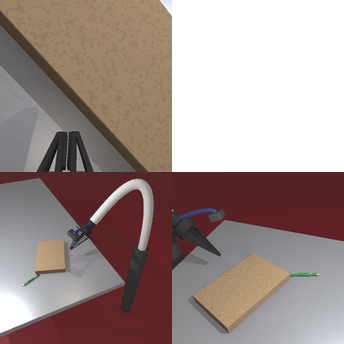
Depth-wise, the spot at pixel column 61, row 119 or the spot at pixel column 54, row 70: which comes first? The nearer one is the spot at pixel column 54, row 70.
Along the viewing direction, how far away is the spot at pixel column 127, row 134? The depth is 17.5cm.
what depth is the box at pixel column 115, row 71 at Estimated at 18.1cm.
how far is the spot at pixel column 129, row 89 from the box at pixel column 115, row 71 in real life 2.4cm
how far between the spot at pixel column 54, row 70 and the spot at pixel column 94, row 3 Roughly 8.4cm.
